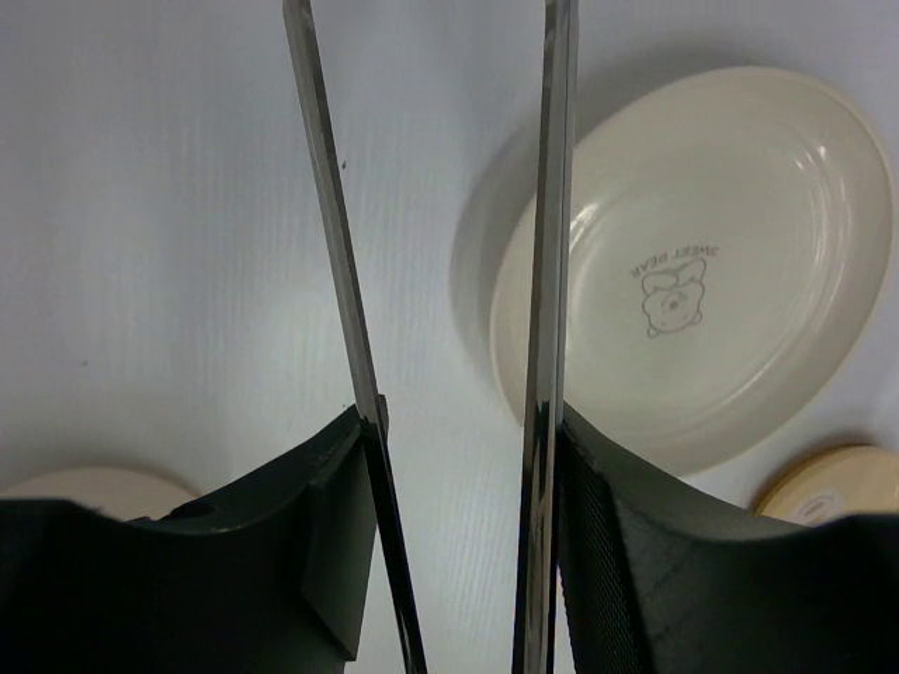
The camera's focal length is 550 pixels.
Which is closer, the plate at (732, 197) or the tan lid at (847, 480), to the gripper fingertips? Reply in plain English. That would be the plate.
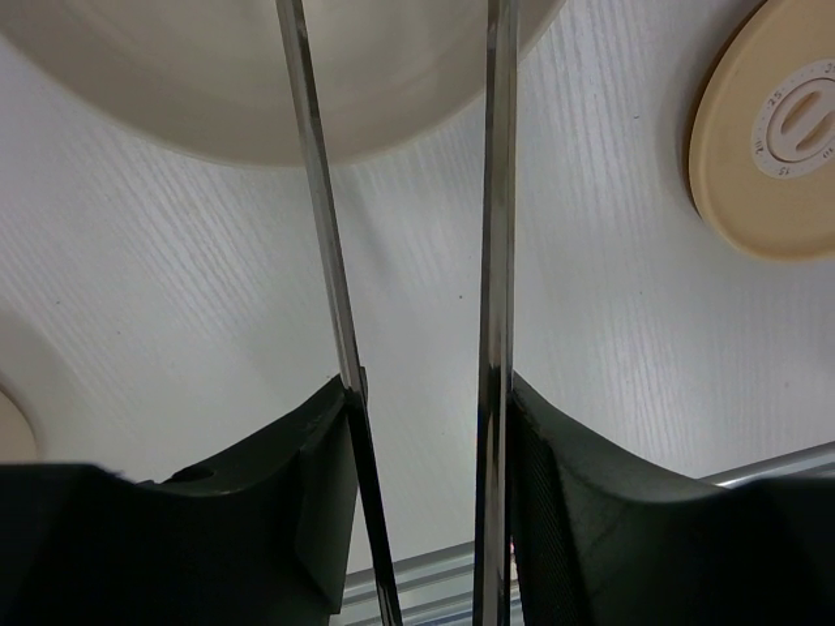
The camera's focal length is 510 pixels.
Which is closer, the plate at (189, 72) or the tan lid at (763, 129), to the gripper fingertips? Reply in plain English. That would be the plate.
